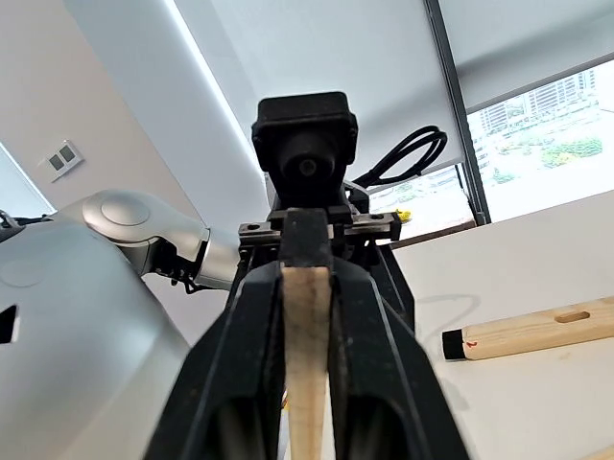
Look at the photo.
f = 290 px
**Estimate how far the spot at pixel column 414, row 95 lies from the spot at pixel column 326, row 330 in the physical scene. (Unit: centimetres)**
142.5 centimetres

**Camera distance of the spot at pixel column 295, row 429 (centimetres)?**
11.2 centimetres

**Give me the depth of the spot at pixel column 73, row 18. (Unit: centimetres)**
96.6 centimetres

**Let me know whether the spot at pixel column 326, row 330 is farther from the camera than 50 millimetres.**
yes

